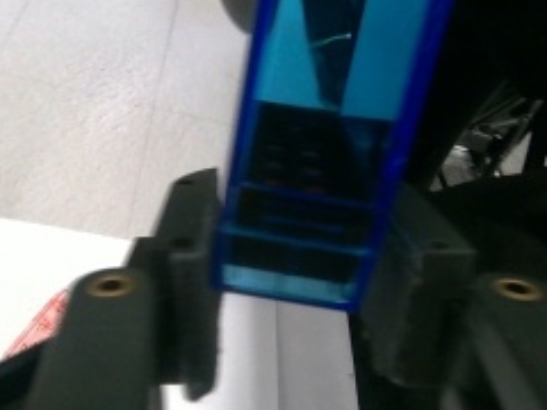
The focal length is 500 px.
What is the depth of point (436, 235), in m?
0.091
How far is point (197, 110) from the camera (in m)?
0.299
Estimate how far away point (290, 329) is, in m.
0.227
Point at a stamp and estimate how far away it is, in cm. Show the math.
Location: (329, 133)
Opposite edges: (241, 120), (407, 151)
Size in the image = √((407 - 241)² + (151 - 120)²) = 169 px
Actual size ≈ 3.2 cm
Depth = focal length · actual size / size in the image = 500 · 3.2 / 169 = 9.5 cm
